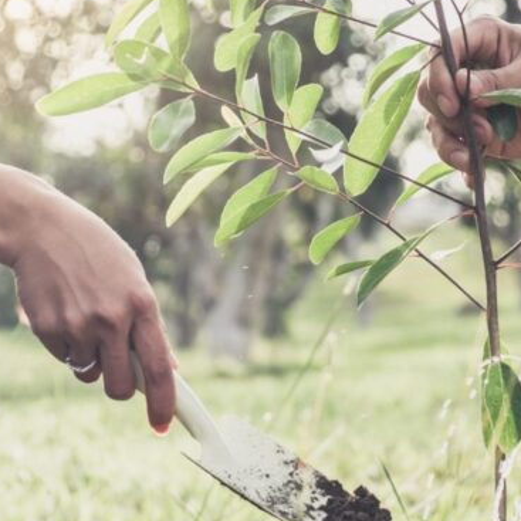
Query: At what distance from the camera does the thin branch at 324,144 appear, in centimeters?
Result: 104.9
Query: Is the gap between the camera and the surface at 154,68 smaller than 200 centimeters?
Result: Yes.
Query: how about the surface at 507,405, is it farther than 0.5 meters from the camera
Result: Yes.
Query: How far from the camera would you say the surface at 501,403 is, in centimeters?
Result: 96.7
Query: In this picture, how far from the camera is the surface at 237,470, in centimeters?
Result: 103.7
